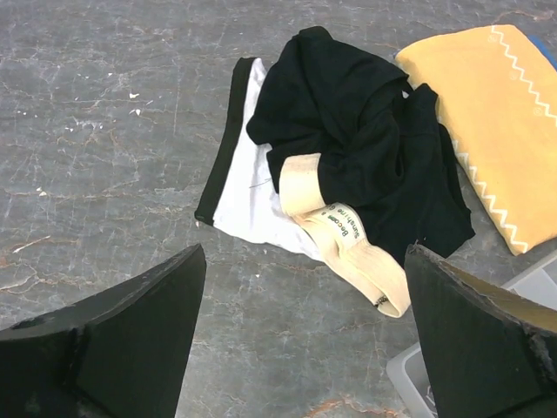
The black cloth @ column 334, row 111: how far in front of the fingers, along the direction the hand points? Answer in centimetres. A rough figure will do.
=> approximately 22 cm
Tell me how far the end effector's fingertips are from the black hem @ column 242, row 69. Answer in centimetres. A rough figure will do.
=> approximately 31 cm
I need to center on the black cloth @ column 334, row 111. Shift left or right?
=> right
